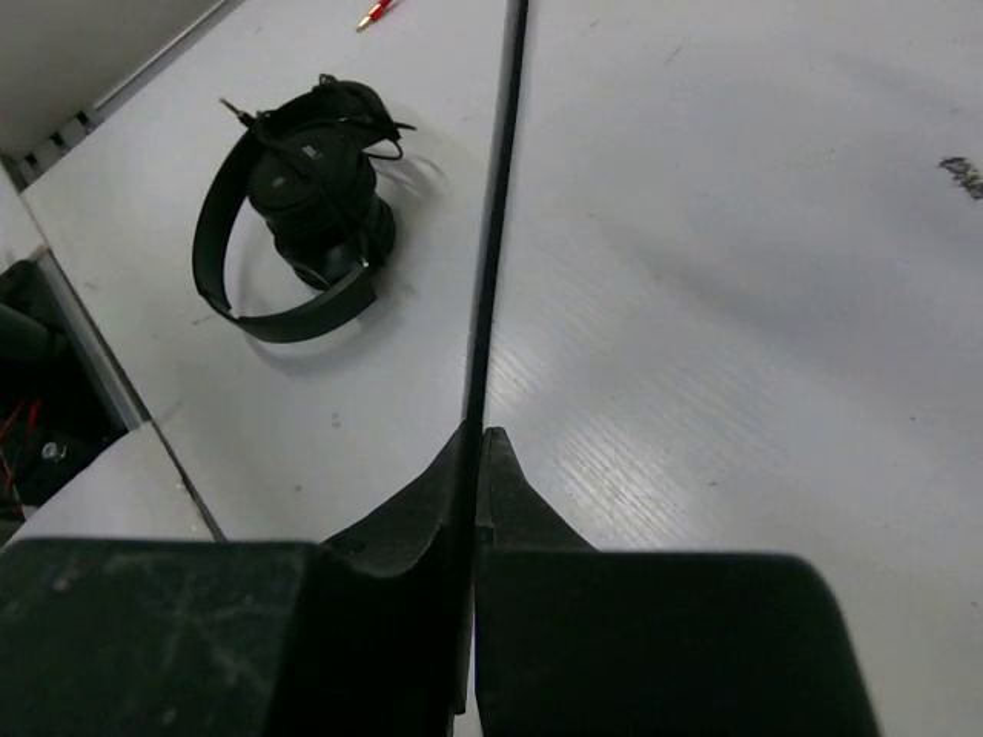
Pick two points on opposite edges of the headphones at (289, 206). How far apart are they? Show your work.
Physical size ≈ 11.9 cm
Opposite edges: (209, 190), (395, 228)
Size in the image = sqrt((395 - 209)^2 + (228 - 190)^2) = 190 px
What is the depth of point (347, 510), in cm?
30.3
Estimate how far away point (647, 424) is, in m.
0.280
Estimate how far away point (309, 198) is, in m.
0.310
